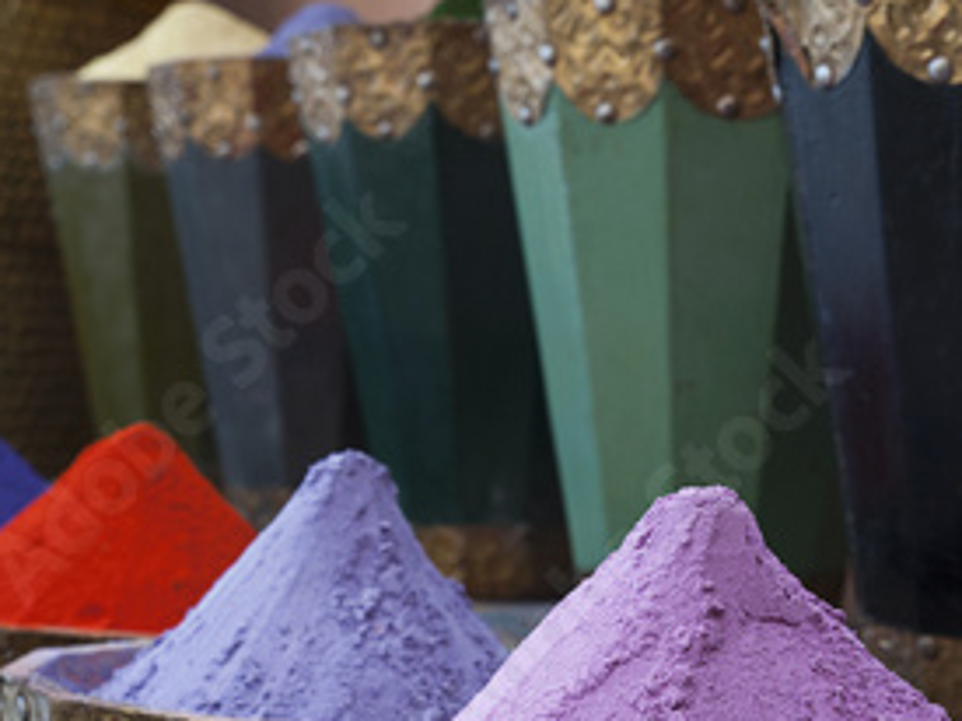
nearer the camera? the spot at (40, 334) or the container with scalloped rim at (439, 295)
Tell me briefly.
The container with scalloped rim at (439, 295), I think.
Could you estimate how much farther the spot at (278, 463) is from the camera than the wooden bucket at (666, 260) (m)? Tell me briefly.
Around 0.57 metres deeper.
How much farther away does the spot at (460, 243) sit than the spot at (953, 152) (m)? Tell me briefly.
Looks like 0.65 metres.
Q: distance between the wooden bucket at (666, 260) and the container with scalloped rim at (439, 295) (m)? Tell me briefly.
Estimated: 0.35 metres.
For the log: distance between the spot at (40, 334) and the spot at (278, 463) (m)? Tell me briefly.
Close to 0.64 metres.
